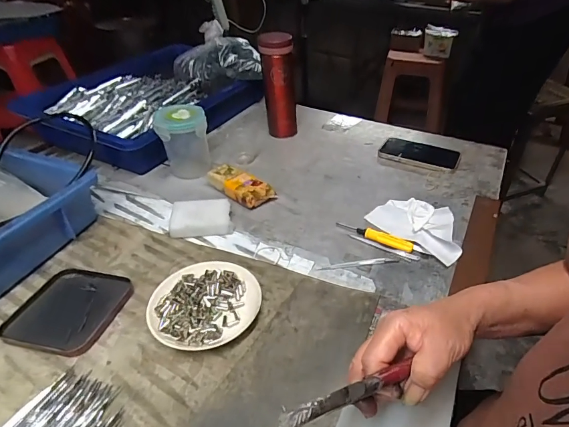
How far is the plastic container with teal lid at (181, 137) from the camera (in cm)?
63.6
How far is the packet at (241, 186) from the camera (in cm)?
61.3
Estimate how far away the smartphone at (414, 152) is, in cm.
73.2
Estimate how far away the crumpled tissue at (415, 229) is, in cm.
56.3
